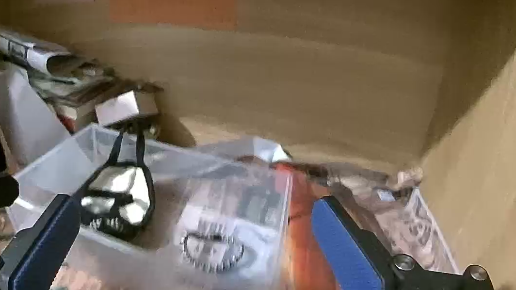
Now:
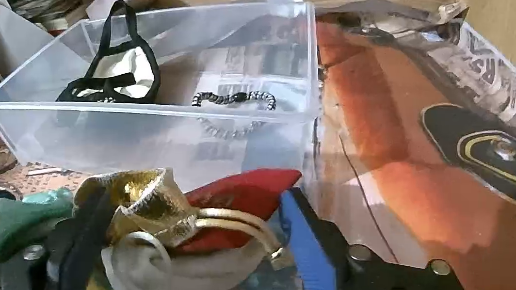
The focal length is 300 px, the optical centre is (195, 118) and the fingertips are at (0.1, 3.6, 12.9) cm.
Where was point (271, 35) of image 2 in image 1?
[249, 173]
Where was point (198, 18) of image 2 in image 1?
[194, 153]
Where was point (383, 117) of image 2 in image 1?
[324, 273]
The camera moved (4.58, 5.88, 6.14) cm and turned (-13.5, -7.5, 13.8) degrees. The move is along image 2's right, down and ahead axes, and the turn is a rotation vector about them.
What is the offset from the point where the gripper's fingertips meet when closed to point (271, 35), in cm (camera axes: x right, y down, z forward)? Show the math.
In image 1: (249, 173)
Lens distortion: too large to triangulate
Estimated depth ~ 28.5 cm
Right of the camera ~ 7.6 cm
Down from the camera ~ -8.3 cm
From the fingertips = (right, down, depth) - fingertips = (7.6, -8.3, 28.5) - (0.1, 3.6, 12.9) = (7.5, -11.9, 15.6) cm
If I closed now, would that point be between the fingertips? no
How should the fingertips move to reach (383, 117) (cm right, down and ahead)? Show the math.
In image 1: (324, 273)
Lens distortion: too large to triangulate
Estimated depth ~ 20.4 cm
Right of the camera ~ 14.9 cm
Down from the camera ~ -0.1 cm
From the fingertips = (right, down, depth) - fingertips = (14.9, -0.1, 20.4) - (0.1, 3.6, 12.9) = (14.8, -3.7, 7.5) cm
If I closed now, would that point be between the fingertips? no
